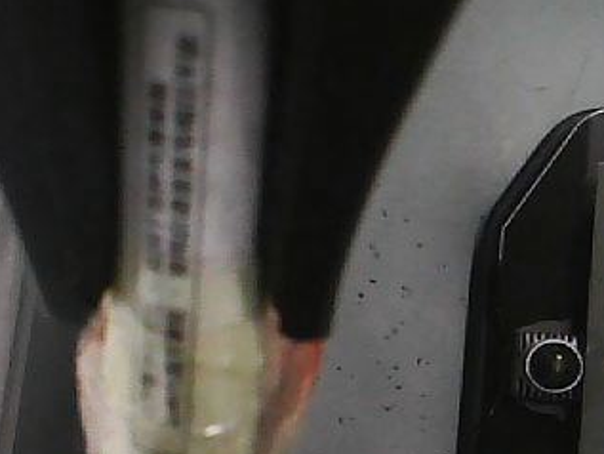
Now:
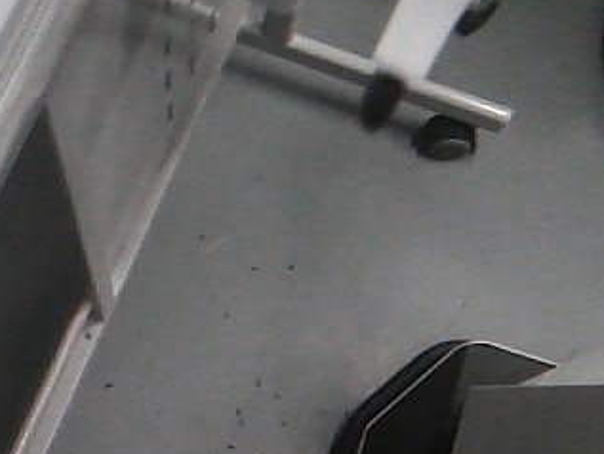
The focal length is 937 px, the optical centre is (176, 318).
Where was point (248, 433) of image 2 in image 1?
[387, 263]
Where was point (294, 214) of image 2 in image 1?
hidden
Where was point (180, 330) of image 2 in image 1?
hidden
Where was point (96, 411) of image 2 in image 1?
hidden
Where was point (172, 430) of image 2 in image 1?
hidden
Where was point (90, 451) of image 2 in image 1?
hidden
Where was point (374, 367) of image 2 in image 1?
[500, 162]
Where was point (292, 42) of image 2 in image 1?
out of view
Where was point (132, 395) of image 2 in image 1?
hidden
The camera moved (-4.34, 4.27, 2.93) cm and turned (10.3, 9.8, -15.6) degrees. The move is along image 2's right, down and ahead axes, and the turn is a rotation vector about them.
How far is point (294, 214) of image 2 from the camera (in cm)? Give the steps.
Match in image 1: hidden, so can't triangulate
Depth by eye ≈ 115.8 cm
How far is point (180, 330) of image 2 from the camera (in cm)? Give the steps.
Match in image 1: hidden, so can't triangulate
Depth by eye ≈ 110.4 cm
